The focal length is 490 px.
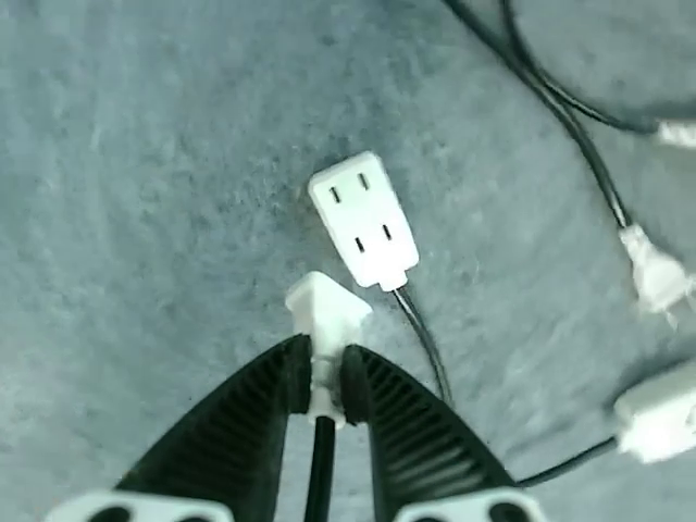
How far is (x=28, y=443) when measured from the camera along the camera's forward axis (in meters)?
0.211

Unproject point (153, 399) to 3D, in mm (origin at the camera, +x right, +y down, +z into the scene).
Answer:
(-90, 60, 214)

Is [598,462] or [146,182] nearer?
[146,182]

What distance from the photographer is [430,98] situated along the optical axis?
204 millimetres

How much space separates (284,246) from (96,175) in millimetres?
78

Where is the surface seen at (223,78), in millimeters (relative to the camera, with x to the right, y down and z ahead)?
(-54, -72, 193)

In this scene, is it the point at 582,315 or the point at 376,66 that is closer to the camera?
the point at 376,66

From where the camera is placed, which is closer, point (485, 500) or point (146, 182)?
point (485, 500)

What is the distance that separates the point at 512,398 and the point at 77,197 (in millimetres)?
209

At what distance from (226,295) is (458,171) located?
113mm

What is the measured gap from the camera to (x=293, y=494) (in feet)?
0.756

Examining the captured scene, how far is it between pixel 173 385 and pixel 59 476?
6.6cm

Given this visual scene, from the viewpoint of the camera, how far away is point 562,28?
205 millimetres

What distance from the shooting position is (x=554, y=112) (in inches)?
8.29

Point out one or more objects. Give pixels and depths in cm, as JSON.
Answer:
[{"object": "white outlet socket", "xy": [364, 223], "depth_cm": 19.0}, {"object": "grey desk", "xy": [132, 163], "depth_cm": 19.5}]

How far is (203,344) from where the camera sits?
0.212 meters

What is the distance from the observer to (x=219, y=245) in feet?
0.674

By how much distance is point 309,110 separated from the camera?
19.9 centimetres
